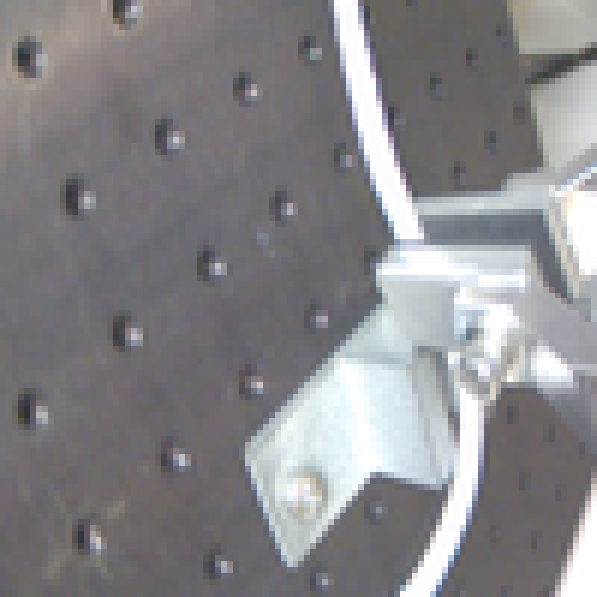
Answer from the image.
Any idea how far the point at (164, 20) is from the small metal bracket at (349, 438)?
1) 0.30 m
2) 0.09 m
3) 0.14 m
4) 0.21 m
2)
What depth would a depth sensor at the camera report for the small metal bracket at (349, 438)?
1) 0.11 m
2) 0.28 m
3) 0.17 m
3)
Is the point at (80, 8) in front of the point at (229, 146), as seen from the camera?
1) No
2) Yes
2)
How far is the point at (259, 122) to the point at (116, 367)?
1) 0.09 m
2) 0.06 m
2)
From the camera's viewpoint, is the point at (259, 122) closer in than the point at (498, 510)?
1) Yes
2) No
1)
